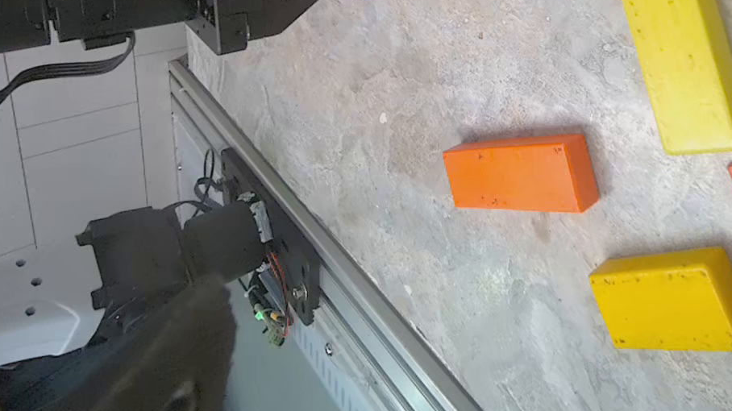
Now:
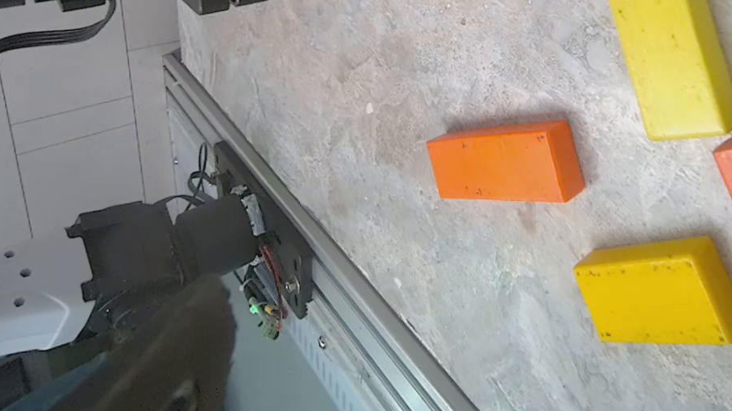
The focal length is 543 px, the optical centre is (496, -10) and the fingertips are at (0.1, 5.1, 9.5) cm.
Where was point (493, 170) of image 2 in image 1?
[509, 180]
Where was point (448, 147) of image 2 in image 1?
[464, 157]
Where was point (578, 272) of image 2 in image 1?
[593, 280]
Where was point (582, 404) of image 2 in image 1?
[593, 409]
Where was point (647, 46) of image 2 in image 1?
[665, 64]
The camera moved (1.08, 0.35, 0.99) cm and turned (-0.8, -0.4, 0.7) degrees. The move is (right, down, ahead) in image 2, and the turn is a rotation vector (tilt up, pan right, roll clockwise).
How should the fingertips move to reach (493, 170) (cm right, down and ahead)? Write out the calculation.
Match in image 1: (509, 180)
Lens distortion: small
Without the rotation = (509, 180) rotated by (0.8, 0.4, -0.7) degrees = (515, 171)
Disparity in x = 515 - 493 = 22 px
Pixels from centre = 515 - 496 = 19 px
Depth = (focal length · move right - pixels from centre · move ahead) / disparity = (543 · 1.08 - 19 · 0.99) / 22 = (586.44 - 18.81) / 22 = 567.63 / 22 = 25.8 cm
Right of the camera ≈ -0.1 cm
Down from the camera ≈ 7.9 cm
From the fingertips = (right, down, depth) - fingertips = (-0.1, 7.9, 25.8) - (0.1, 5.1, 9.5) = (-0.2, 2.8, 16.3) cm
Would closing now pinch that exact spot? no
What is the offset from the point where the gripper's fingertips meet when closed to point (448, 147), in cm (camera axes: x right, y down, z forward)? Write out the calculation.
Match in image 1: (464, 157)
Lens distortion: small
Without the rotation = (464, 157) rotated by (0.8, 0.4, -0.7) degrees = (470, 149)
Disparity in x = 470 - 448 = 22 px
Pixels from centre = 470 - 496 = -26 px
Depth = (focal length · move right - pixels from centre · move ahead) / disparity = (543 · 1.08 - (-26) · 0.99) / 22 = (586.44 - (-25.74)) / 22 = 612.18 / 22 = 27.8 cm
Right of the camera ≈ -2.4 cm
Down from the camera ≈ 7.5 cm
From the fingertips = (right, down, depth) - fingertips = (-2.4, 7.5, 27.8) - (0.1, 5.1, 9.5) = (-2.5, 2.4, 18.3) cm
Would closing now pinch that exact spot? no
